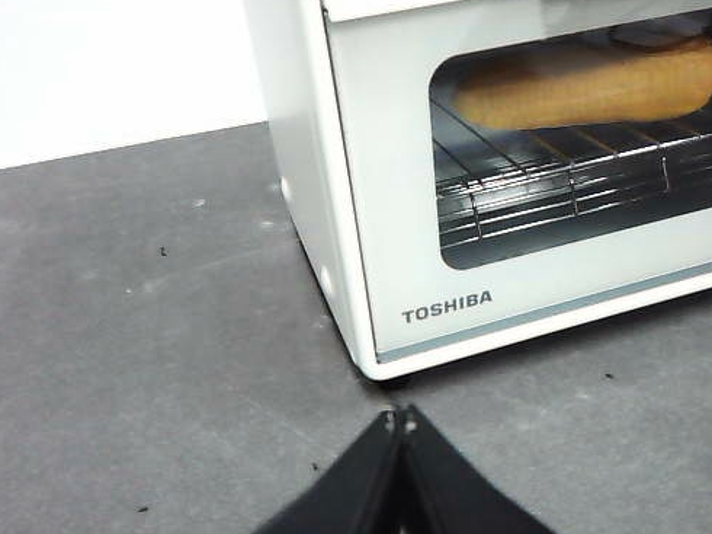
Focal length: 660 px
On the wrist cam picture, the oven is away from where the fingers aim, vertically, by 3.9 centimeters up.
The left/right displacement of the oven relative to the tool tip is 11.4 centimeters right.
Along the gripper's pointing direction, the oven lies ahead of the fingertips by 21.8 centimeters.
